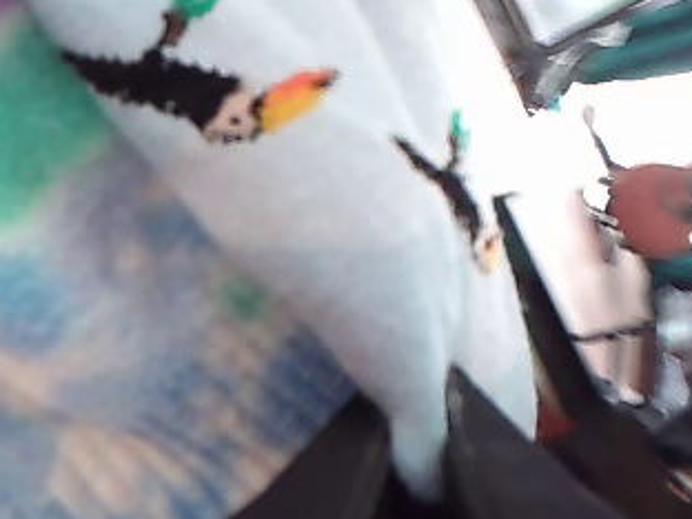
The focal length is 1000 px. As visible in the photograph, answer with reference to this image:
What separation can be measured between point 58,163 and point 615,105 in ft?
12.737

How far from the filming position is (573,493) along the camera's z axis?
0.319 feet

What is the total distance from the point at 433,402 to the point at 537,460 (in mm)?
15

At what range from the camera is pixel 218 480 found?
0.135 metres

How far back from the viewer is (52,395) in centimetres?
14.5

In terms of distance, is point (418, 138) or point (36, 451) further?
point (36, 451)

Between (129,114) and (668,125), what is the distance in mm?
3914

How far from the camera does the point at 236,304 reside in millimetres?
132

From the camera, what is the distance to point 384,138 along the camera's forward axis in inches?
4.74

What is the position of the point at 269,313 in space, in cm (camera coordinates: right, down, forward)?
(-1.0, 0.7, 13.0)

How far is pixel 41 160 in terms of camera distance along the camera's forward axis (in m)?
0.142

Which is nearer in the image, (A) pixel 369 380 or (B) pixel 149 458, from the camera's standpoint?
(A) pixel 369 380

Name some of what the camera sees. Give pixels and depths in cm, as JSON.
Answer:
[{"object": "bird sock", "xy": [258, 60], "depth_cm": 12.3}]

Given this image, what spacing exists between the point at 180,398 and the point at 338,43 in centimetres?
5.1

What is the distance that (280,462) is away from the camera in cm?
13.2

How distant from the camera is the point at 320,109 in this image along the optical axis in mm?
119

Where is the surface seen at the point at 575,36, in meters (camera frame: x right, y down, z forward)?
(0.719, -0.698, 3.076)

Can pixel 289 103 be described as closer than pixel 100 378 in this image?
Yes
